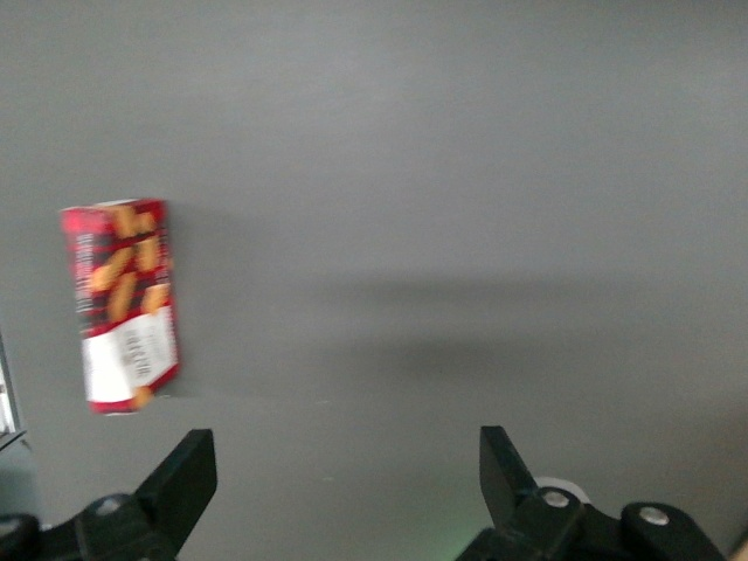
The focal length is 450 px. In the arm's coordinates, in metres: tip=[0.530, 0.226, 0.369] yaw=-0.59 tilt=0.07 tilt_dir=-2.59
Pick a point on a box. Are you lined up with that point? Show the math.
Box: pixel (118, 239)
Spot straight below the gripper: (373, 260)
Error right in the picture ≈ -0.236 m
Error up in the picture ≈ 0.037 m
Picture right, in the arm's axes = (cos(yaw), sin(yaw)) = (cos(-0.59), sin(-0.59)) = (0.831, -0.556)
Picture up, in the arm's axes = (-sin(yaw), cos(yaw)) = (0.556, 0.831)
Move = error right · picture right + error up · picture up = -0.236 · (0.831, -0.556) + 0.037 · (0.556, 0.831) = (-0.176, 0.162) m
Goal = tip + move = (0.530, 0.226) + (-0.176, 0.162) = (0.354, 0.388) m
Distance to move = √((-0.176)² + 0.162²) = 0.239 m
Lined up (within 0.02 m)? 0.239 ≥ 0.02, so no
